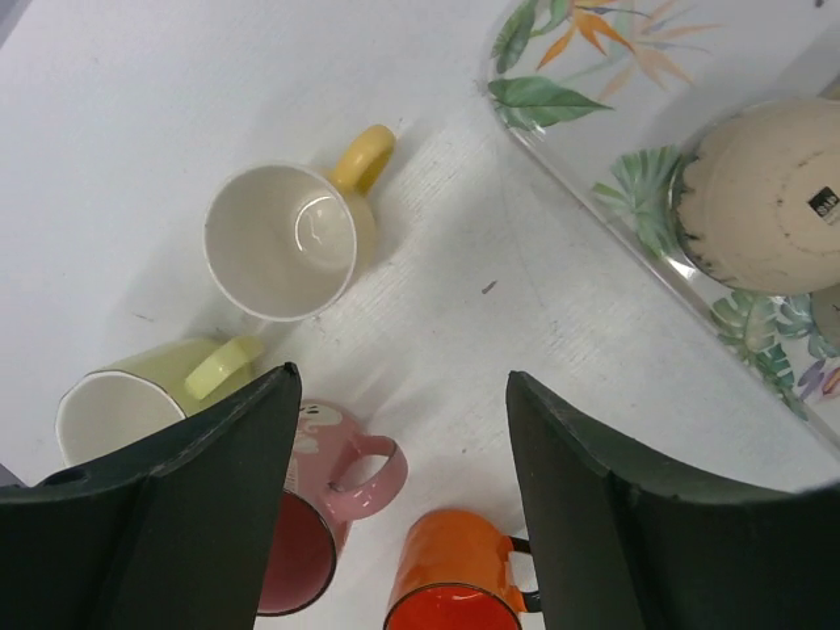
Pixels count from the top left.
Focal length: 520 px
Q: Should the gripper translate right or left in the image frame to decrease separation from the yellow mug at (284, 238)?
A: left
Q: From the lime mug at (131, 393), is the gripper toward the right or left edge of the image?
A: right
Q: vertically in the picture, does the yellow mug at (284, 238) go down or up to reach the lime mug at (131, 393)?
A: down
Q: Moving forward 10 cm, would the gripper's fingertips stop short of the lime mug at (131, 393)? Return a boolean.
A: false
Q: In the direction the gripper is pointing, would moving 12 cm leave the fingertips short of the yellow mug at (284, 238)? Return a boolean.
A: true
